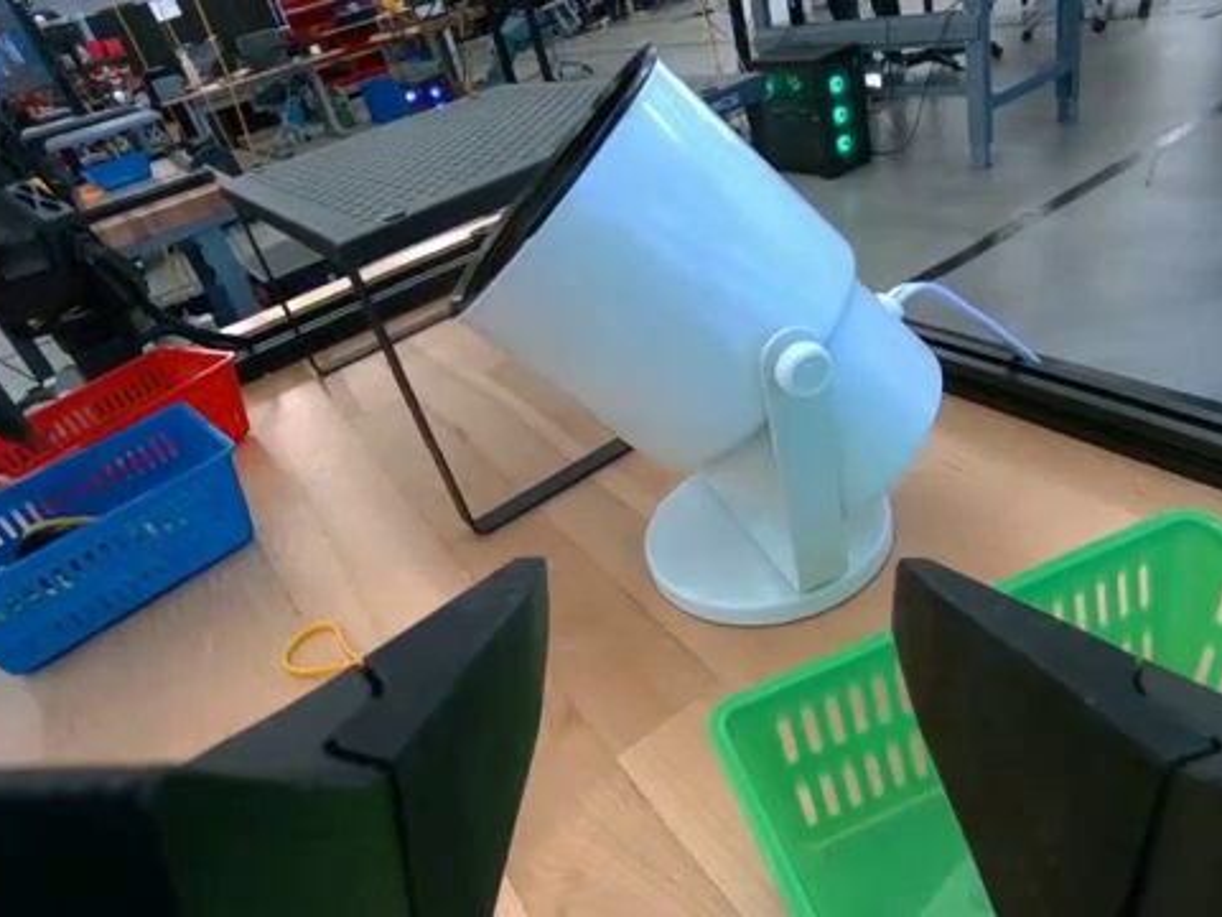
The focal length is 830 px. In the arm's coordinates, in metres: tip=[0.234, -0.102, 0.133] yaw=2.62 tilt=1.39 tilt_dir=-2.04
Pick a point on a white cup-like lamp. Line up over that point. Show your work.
White cup-like lamp: at (660, 284)
Going straight down, the gripper lands: below the picture
Error right in the picture ≈ -0.011 m
Error up in the picture ≈ 0.142 m
Picture right, in the arm's axes = (cos(yaw), sin(yaw)) = (cos(2.62), sin(2.62)) = (-0.867, 0.498)
Picture up, in the arm's axes = (-sin(yaw), cos(yaw)) = (-0.498, -0.867)
Move = error right × picture right + error up × picture up = -0.011 × (-0.867, 0.498) + 0.142 × (-0.498, -0.867) = (-0.061, -0.129) m
New position = tip + move = (0.234, -0.102) + (-0.061, -0.129) = (0.173, -0.231) m
Distance to move = √((-0.061)² + (-0.129)²) = 0.143 m
Lined up before the move (within 0.02 m)? 0.143 ≥ 0.02, so no
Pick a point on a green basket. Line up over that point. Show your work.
Green basket: at (1179, 589)
Going straight down, the gripper lands: below the picture
Error right in the picture ≈ 0.114 m
Error up in the picture ≈ 0.098 m
Picture right, in the arm's axes = (cos(yaw), sin(yaw)) = (cos(2.62), sin(2.62)) = (-0.867, 0.498)
Picture up, in the arm's axes = (-sin(yaw), cos(yaw)) = (-0.498, -0.867)
Move = error right × picture right + error up × picture up = 0.114 × (-0.867, 0.498) + 0.098 × (-0.498, -0.867) = (-0.148, -0.028) m
New position = tip + move = (0.234, -0.102) + (-0.148, -0.028) = (0.086, -0.130) m
Distance to move = √((-0.148)² + (-0.028)²) = 0.151 m
Lined up before the move (within 0.02 m)? 0.151 ≥ 0.02, so no
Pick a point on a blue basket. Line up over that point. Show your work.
Blue basket: at (21, 610)
Going straight down, the gripper lands: below the picture
Error right in the picture ≈ -0.344 m
Error up in the picture ≈ 0.206 m
Picture right, in the arm's axes = (cos(yaw), sin(yaw)) = (cos(2.62), sin(2.62)) = (-0.867, 0.498)
Picture up, in the arm's axes = (-sin(yaw), cos(yaw)) = (-0.498, -0.867)
Move = error right × picture right + error up × picture up = -0.344 × (-0.867, 0.498) + 0.206 × (-0.498, -0.867) = (0.196, -0.350) m
New position = tip + move = (0.234, -0.102) + (0.196, -0.350) = (0.430, -0.452) m
Distance to move = √(0.196² + (-0.350)²) = 0.401 m
Lined up before the move (within 0.02 m)? 0.401 ≥ 0.02, so no
